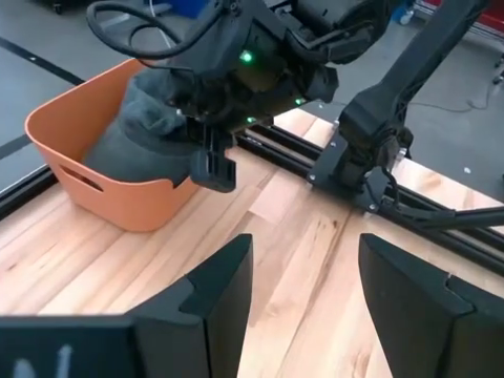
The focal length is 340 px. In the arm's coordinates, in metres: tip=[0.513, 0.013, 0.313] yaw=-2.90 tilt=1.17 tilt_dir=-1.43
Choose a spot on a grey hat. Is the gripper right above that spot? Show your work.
Grey hat: at (143, 116)
Where the gripper would land: below the image
Gap right in the image ≈ -0.139 m
Gap up in the image ≈ 0.290 m
Image right, in the arm's axes = (cos(yaw), sin(yaw)) = (cos(-2.90), sin(-2.90)) = (-0.971, -0.239)
Image up, in the arm's axes = (-sin(yaw), cos(yaw)) = (0.239, -0.971)
Move = gap right × image right + gap up × image up = -0.139 × (-0.971, -0.239) + 0.290 × (0.239, -0.971) = (0.204, -0.248) m
New position = tip + move = (0.513, 0.013) + (0.204, -0.248) = (0.717, -0.235) m
Length of the move = √(0.204² + (-0.248)²) = 0.321 m
Lined up (within 0.02 m)? 0.321 ≥ 0.02, so no
